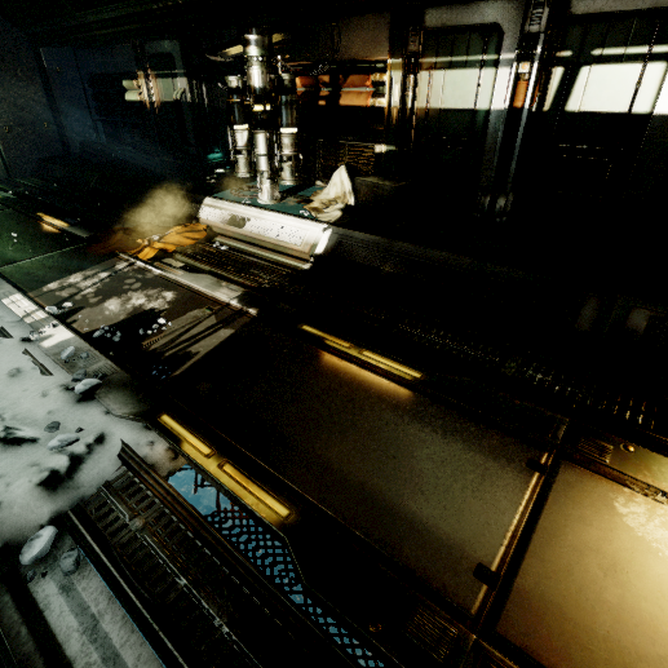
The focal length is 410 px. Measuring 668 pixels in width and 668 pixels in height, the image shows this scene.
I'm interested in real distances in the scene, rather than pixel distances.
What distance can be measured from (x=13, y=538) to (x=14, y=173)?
499 inches

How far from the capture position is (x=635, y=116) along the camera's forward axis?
4935 millimetres

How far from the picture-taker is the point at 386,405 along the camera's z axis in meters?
3.46

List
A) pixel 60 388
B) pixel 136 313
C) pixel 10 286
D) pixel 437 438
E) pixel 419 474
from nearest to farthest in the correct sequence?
pixel 419 474 < pixel 437 438 < pixel 60 388 < pixel 136 313 < pixel 10 286

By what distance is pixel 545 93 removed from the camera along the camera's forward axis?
17.4 ft

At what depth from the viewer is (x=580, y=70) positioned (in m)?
5.02

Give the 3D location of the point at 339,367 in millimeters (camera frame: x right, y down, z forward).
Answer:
(34, 309, 3877)

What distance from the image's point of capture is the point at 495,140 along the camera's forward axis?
586cm

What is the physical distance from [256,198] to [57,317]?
3.93 m

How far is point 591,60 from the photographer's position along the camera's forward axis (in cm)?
493

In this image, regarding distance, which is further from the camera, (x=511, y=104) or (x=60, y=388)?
(x=511, y=104)

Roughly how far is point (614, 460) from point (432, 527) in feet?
4.61

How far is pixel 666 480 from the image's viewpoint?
2853 mm

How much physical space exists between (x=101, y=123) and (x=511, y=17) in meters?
12.0

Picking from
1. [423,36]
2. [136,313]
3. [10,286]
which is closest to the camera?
[136,313]

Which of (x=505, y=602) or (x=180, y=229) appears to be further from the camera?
(x=180, y=229)

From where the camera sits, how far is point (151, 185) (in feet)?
27.3

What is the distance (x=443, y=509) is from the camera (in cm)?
267

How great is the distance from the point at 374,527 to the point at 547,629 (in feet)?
3.09

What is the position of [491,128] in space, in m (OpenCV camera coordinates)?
(2.17, -2.87, 5.82)

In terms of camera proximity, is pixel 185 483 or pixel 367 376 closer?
pixel 367 376

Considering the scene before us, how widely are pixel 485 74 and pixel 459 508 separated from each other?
557 cm

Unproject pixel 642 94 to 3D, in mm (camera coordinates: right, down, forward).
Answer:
(3456, -2699, 4812)
